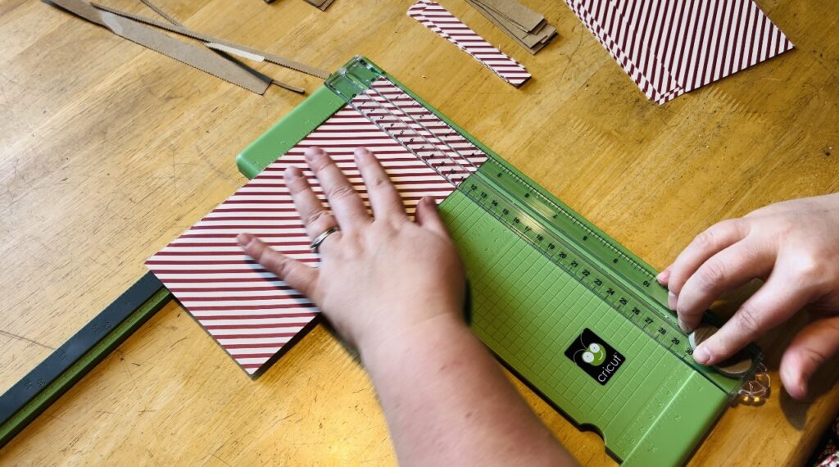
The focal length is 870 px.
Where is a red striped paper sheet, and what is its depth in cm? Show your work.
Location: (277, 221)
Opposite edges: (191, 312), (430, 113)
Size in the image = √((430 - 191)² + (312 - 113)²) = 311 px
Real size ≈ 20.5 cm
Distance from the camera = focal length × real size / size in the image = 870 × 20.5 / 311 = 57.3 cm
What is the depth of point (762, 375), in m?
0.532
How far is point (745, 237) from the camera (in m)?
0.524
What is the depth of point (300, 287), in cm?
54.2
